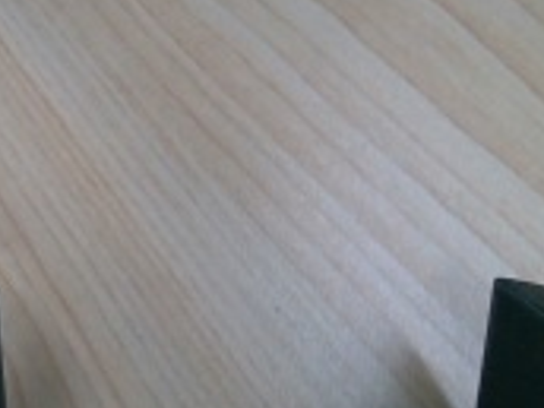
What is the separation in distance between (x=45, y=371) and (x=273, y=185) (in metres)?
0.051

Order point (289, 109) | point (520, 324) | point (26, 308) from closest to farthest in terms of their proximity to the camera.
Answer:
point (520, 324)
point (26, 308)
point (289, 109)

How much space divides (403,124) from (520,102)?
0.025 metres

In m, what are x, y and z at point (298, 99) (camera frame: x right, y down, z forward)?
(0.004, -0.019, 0.134)

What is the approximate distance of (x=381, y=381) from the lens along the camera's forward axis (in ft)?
0.367

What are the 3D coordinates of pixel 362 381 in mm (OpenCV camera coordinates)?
(14, 29, 111)

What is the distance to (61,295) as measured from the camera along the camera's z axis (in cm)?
10.9

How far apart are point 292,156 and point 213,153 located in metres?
0.014

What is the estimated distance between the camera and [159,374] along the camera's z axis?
0.347 feet

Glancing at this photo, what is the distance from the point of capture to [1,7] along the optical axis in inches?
5.19

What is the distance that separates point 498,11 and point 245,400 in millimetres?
97

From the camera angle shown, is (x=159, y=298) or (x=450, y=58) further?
(x=450, y=58)

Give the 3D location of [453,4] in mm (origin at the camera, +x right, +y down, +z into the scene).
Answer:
(36, -40, 150)

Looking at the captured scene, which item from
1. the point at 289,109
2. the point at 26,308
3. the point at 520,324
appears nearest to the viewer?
the point at 520,324

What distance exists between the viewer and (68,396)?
0.102m

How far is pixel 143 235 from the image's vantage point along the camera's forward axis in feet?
0.380

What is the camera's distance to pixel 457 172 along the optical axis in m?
0.132

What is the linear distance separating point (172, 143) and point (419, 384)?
0.194 ft

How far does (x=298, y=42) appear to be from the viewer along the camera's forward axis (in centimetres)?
14.0

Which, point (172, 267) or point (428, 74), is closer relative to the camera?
point (172, 267)

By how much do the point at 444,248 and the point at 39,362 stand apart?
7.2cm

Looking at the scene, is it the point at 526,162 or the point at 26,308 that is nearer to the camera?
the point at 26,308

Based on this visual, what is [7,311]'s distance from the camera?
0.348ft
